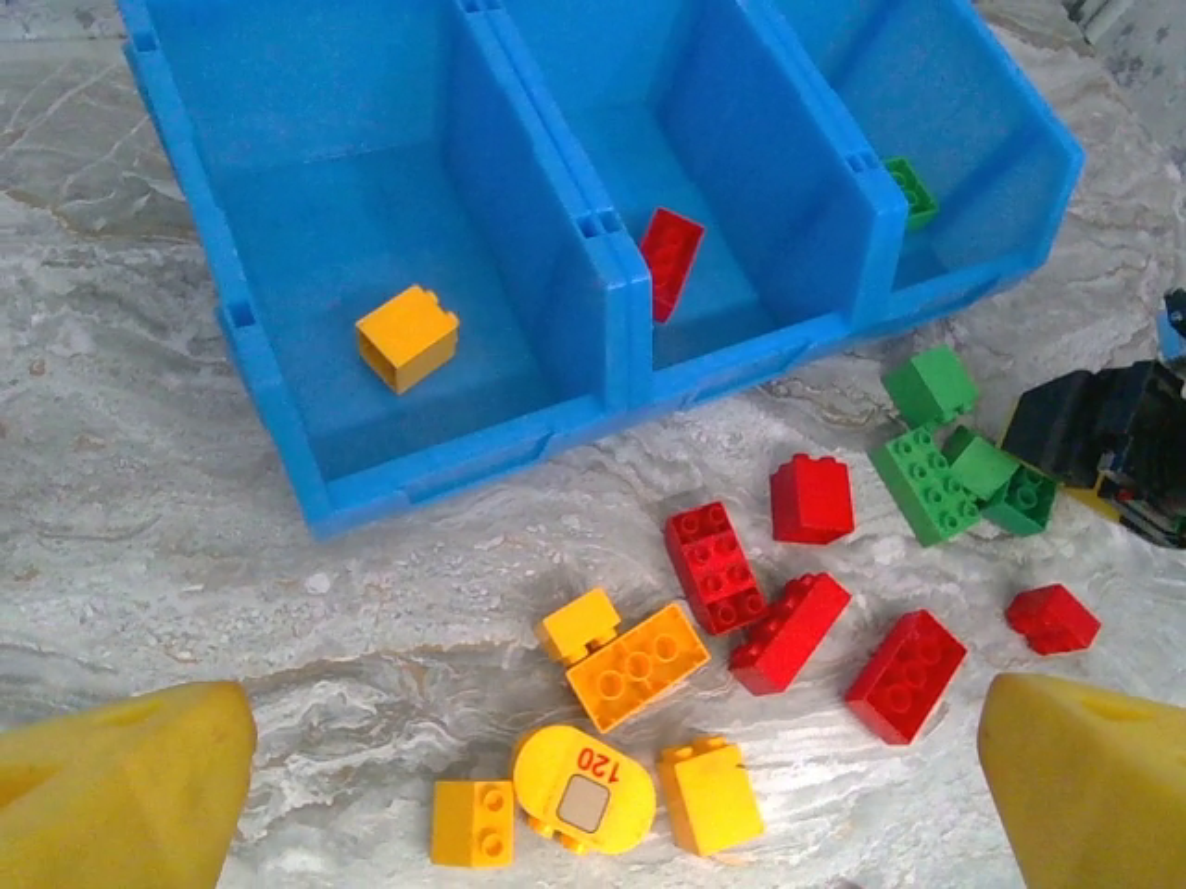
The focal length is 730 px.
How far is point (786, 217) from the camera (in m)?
0.409
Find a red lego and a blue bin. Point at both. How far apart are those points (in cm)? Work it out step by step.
Red lego: at (895, 693), depth ≈ 36.4 cm
Blue bin: at (484, 152), depth ≈ 37.4 cm
Offset across the image ≈ 34.6 cm
Depth offset = 37.4 − 36.4 = 1.0 cm
Distance = √(offset across the image² + depth offset²) = √(34.6² + 1.0²) = 34.6 cm
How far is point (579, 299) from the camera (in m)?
0.327
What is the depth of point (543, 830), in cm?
29.8
